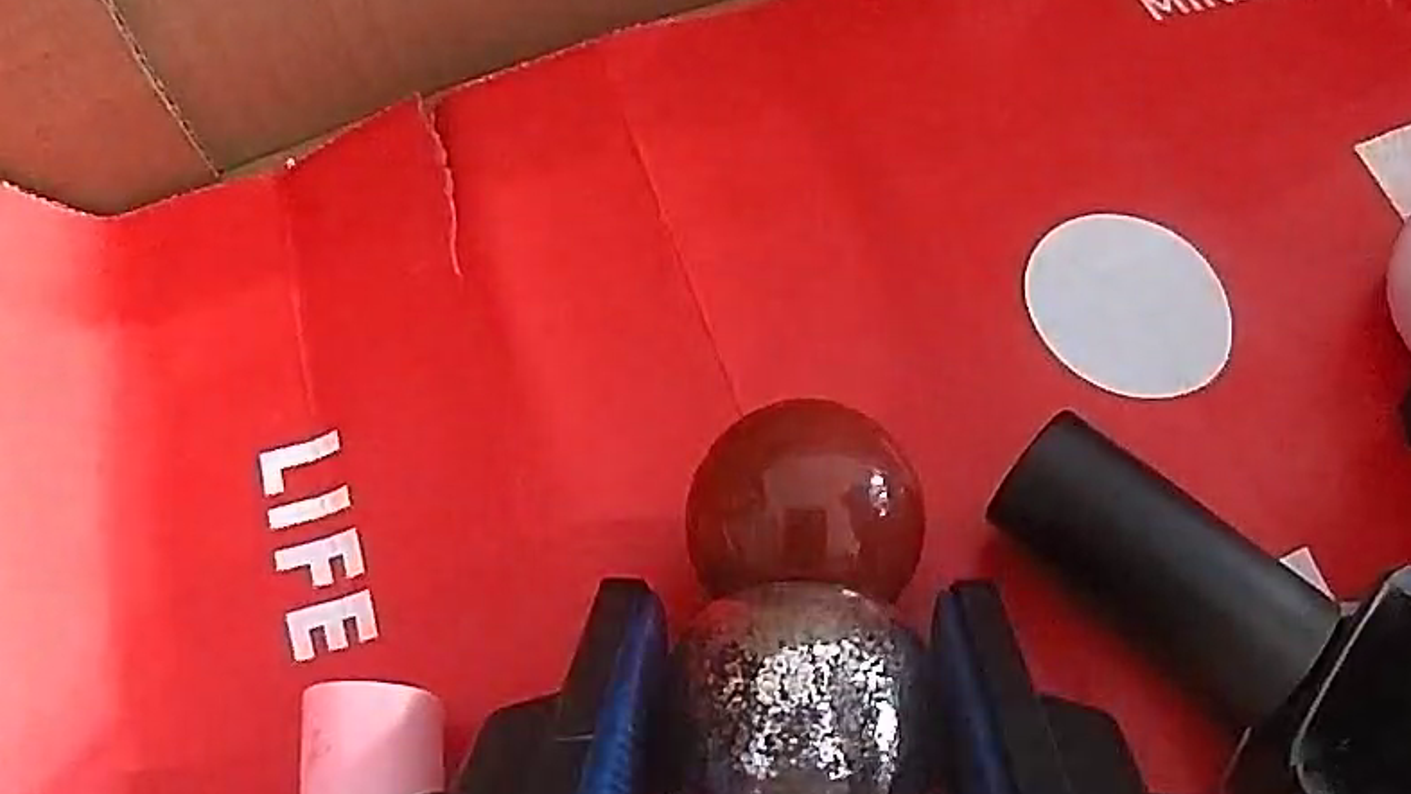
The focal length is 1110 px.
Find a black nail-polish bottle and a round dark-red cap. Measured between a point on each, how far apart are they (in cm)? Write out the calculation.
Black nail-polish bottle: at (1270, 661), depth ≈ 10.8 cm
Round dark-red cap: at (803, 509), depth ≈ 11.4 cm
Difference across the image ≈ 5.3 cm
Depth difference = 11.4 − 10.8 = 0.6 cm
Straight-line distance = √(difference across the image² + depth difference²) = √(5.3² + 0.6²) = 5.3 cm
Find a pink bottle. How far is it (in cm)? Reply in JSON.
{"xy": [372, 751], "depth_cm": 10.8}
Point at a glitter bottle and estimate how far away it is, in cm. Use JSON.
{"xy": [797, 715], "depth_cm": 9.7}
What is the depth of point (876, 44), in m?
0.177
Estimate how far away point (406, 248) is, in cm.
15.5
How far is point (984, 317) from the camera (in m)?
0.151
